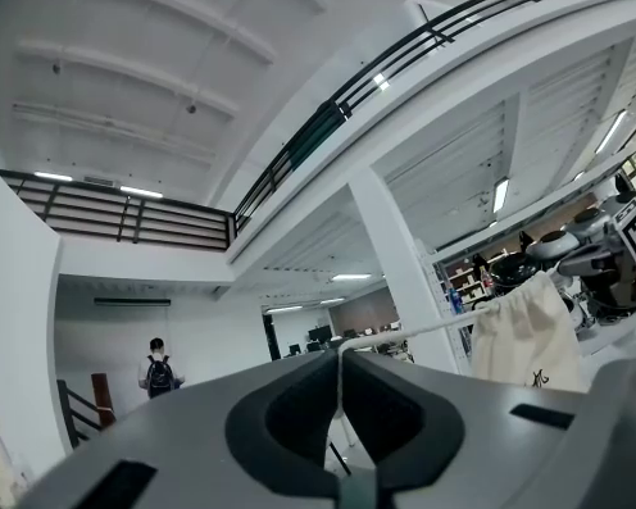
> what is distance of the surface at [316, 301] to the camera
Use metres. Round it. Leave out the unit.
6.2
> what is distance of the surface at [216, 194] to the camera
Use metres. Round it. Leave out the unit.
4.3
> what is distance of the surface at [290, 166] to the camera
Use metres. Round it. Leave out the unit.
2.4
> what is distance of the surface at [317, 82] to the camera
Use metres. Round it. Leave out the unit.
3.3
